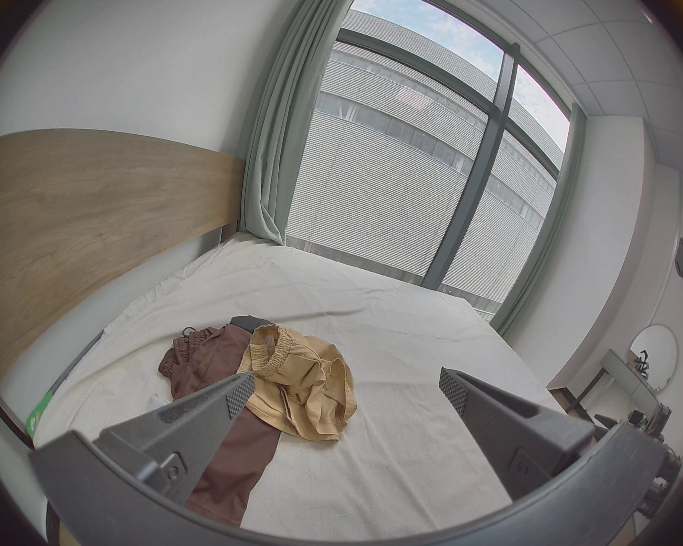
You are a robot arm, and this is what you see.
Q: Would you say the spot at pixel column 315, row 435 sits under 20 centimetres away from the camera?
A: no
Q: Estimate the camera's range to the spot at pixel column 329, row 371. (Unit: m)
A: I'd estimate 0.467 metres.
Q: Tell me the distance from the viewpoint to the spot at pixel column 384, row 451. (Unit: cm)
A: Depth: 35.5 centimetres.
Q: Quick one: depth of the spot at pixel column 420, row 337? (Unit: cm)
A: 85.4 centimetres or so.
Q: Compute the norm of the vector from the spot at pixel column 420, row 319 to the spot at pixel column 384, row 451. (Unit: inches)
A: 29.8 inches
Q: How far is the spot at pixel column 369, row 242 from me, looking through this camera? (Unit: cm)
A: I'd estimate 149.6 centimetres.
